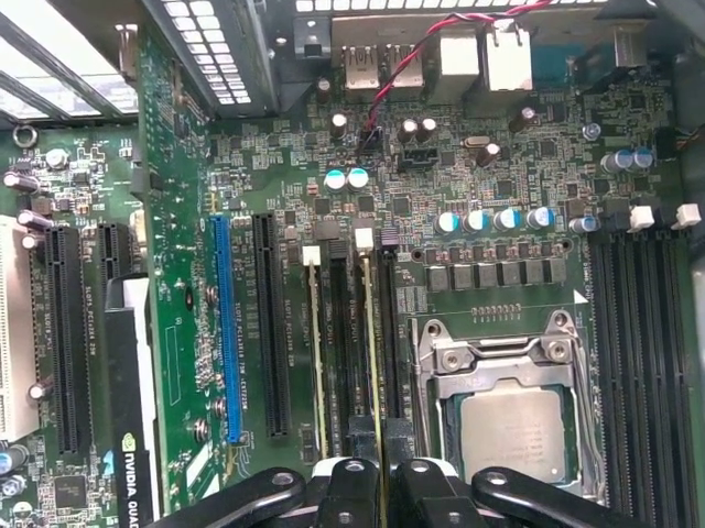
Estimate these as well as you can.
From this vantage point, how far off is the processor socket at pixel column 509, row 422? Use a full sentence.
The processor socket at pixel column 509, row 422 is at a depth of 18.1 centimetres.

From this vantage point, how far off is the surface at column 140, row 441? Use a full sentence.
The scene depth at the surface at column 140, row 441 is 11.1 centimetres.

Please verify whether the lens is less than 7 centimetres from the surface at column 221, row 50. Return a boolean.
False

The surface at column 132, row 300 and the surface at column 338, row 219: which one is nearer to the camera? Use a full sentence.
Comparing how far the surface at column 132, row 300 and the surface at column 338, row 219 are from the camera, the nearer is the surface at column 132, row 300.

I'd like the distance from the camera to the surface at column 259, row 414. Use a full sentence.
In camera coordinates, the surface at column 259, row 414 has a depth of 18.2 centimetres.

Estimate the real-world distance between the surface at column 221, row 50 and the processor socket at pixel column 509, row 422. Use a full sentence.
The 3D distance between the surface at column 221, row 50 and the processor socket at pixel column 509, row 422 comes to 17.4 centimetres.

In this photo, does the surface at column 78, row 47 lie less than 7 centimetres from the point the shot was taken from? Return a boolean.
False

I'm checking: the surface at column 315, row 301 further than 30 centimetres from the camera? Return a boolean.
False

